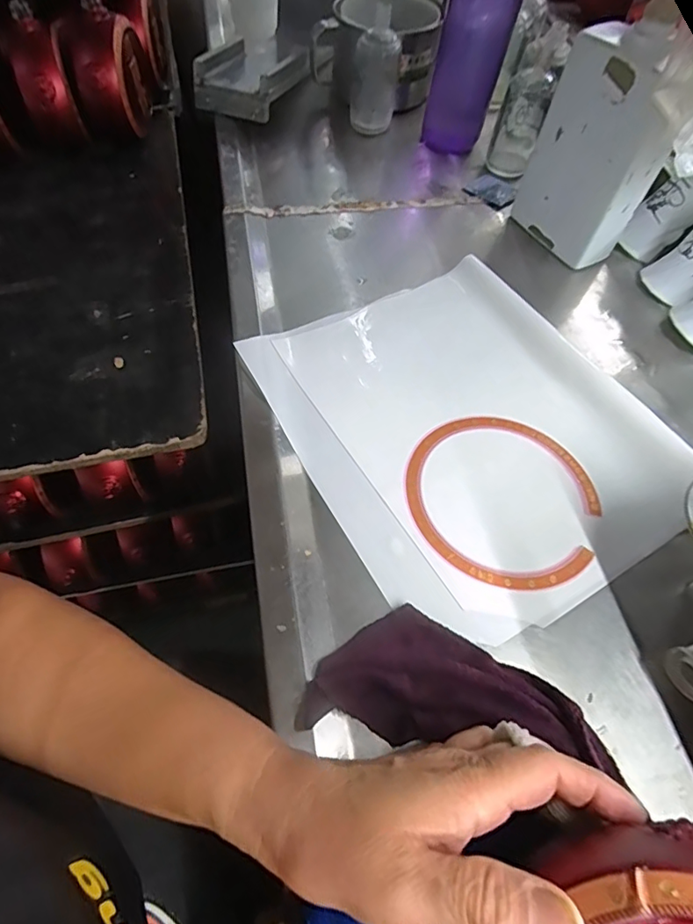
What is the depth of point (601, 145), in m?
0.457
